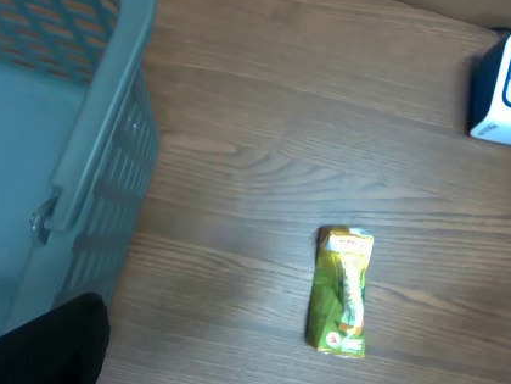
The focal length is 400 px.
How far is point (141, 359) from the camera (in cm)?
41.6
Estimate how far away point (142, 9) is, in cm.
19.5
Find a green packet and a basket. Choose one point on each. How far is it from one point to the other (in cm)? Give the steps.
Green packet: pixel (335, 326), depth: about 41.5 cm
Basket: pixel (37, 132), depth: about 42.8 cm
Difference across the image: about 38.4 cm
Depth difference = 42.8 - 41.5 = 1.3 cm
Distance = sqrt(difference across the image^2 + depth difference^2) = sqrt(38.4^2 + 1.3^2) = 38.4 cm
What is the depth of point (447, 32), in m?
0.544
